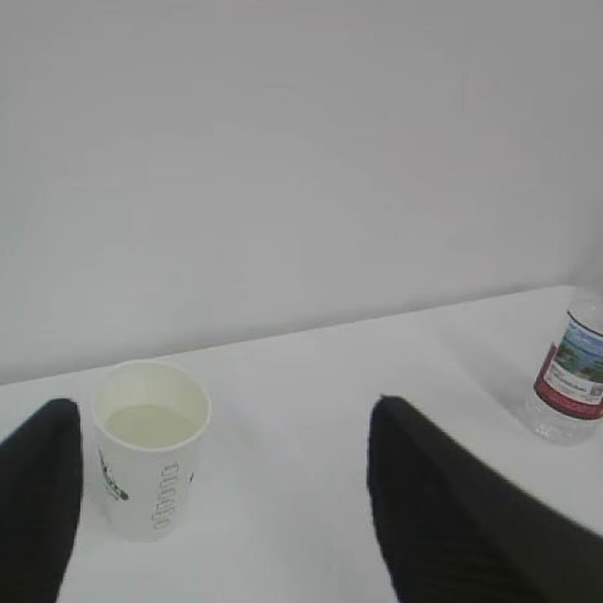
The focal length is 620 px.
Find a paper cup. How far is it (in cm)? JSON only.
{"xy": [147, 478], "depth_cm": 40.6}
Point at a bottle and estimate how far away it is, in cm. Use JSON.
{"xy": [572, 395], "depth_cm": 55.1}
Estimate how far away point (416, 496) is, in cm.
9.5
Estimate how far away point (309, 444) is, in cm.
56.0
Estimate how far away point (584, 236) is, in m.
0.81
